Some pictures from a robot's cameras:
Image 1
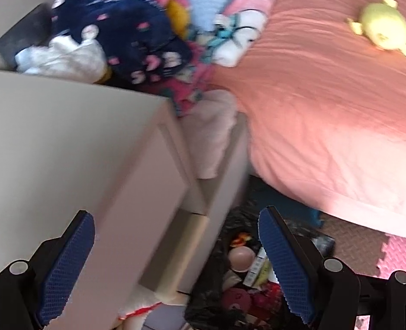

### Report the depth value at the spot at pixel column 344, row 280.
About 7.2 cm

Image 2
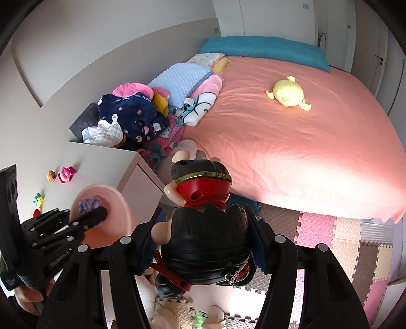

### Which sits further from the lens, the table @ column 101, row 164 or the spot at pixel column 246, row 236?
The table @ column 101, row 164

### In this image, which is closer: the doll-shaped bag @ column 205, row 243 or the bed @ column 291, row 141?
The doll-shaped bag

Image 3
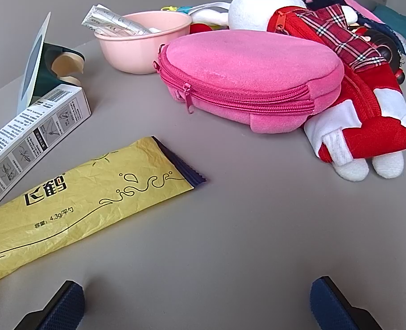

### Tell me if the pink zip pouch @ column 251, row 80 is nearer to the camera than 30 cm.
Yes

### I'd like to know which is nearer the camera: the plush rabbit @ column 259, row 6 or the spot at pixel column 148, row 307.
The spot at pixel column 148, row 307

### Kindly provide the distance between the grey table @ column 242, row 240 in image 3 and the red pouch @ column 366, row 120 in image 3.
About 10.5 cm

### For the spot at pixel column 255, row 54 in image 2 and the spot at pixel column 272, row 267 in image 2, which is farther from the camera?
The spot at pixel column 255, row 54 in image 2

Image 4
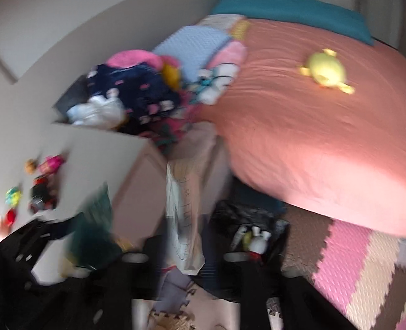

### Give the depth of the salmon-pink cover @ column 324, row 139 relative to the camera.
About 55.2 cm

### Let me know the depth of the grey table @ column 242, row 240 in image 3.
About 12.9 cm

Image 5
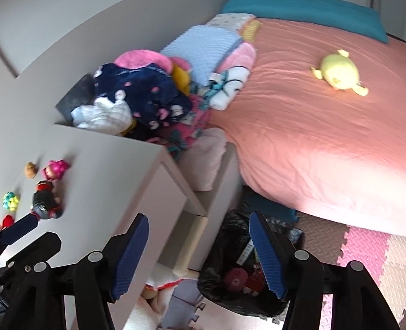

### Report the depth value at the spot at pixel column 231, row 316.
About 72.1 cm

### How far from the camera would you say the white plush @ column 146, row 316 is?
About 65.9 cm

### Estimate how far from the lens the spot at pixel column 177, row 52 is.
About 75.1 cm

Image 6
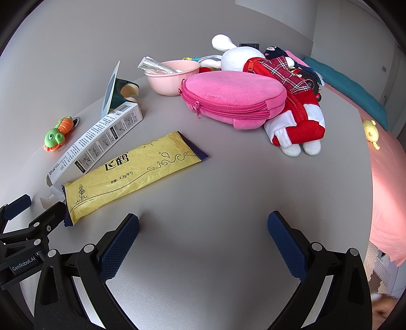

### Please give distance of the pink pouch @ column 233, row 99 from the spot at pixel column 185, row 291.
About 16.3 cm

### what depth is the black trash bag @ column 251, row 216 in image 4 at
About 75.7 cm

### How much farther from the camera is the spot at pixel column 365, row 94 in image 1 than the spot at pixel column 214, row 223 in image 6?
46.6 cm

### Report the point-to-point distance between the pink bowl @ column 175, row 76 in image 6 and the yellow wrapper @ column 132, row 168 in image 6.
About 14.6 cm

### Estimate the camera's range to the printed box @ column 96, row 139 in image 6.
About 14.4 cm

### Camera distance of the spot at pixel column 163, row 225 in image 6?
About 11.5 cm

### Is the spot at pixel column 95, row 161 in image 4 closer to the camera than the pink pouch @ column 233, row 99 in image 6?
No

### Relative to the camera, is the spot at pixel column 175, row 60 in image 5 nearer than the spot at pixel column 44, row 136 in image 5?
No

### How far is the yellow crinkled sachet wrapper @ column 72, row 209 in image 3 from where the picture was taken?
About 12.3 cm

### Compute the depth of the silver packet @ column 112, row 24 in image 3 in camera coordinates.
About 19.5 cm

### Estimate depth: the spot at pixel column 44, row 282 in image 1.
About 6.6 cm

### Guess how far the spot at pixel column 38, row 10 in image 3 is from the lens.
About 25.6 cm

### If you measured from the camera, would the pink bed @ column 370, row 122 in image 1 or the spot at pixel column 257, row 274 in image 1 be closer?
The pink bed @ column 370, row 122 in image 1

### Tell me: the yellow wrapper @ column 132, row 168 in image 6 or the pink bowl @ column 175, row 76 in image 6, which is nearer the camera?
The yellow wrapper

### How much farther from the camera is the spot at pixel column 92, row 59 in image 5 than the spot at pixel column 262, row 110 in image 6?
46.3 cm

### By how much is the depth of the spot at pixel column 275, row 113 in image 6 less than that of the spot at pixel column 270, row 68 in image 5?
69.1 cm

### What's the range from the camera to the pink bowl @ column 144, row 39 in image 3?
About 20.5 cm

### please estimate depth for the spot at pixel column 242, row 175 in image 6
About 14.1 cm

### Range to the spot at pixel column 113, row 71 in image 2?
About 61.0 cm

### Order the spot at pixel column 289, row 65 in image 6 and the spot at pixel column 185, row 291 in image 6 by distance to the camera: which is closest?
The spot at pixel column 185, row 291 in image 6

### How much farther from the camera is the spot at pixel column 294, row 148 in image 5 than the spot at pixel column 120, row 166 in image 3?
47.6 cm

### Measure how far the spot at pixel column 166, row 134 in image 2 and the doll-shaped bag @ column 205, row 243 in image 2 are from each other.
About 59.5 cm

